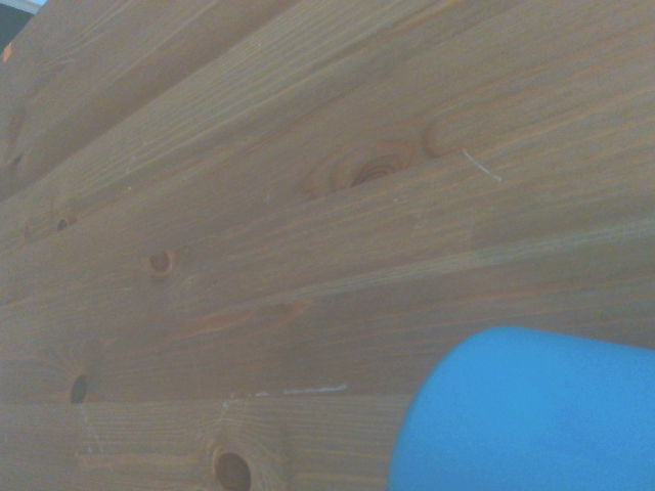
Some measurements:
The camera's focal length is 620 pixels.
(1) Is pixel [32, 266] located more distant from the camera compared to pixel [331, 277]?
A) No
B) Yes
Solution: B
(2) Is pixel [417, 196] located more distant from the camera compared to pixel [177, 198]?
A) No
B) Yes
Solution: A
(3) Is pixel [560, 148] located more distant from the camera compared to pixel [179, 440]?
A) No
B) Yes
Solution: A
(4) Is pixel [607, 327] less than 90 mm out from the lens?
A) Yes
B) No
Solution: B
